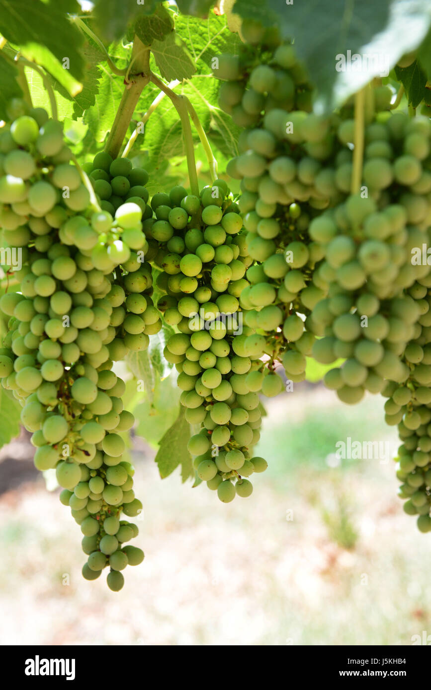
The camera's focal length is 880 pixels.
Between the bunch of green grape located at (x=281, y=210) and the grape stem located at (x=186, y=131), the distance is 13 cm.
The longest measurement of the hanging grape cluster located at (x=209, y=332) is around 18 cm.
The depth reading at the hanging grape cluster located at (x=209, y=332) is 52 cm.
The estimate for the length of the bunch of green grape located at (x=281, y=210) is 17 cm.
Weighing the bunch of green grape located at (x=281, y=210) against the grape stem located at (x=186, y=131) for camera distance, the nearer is the bunch of green grape.
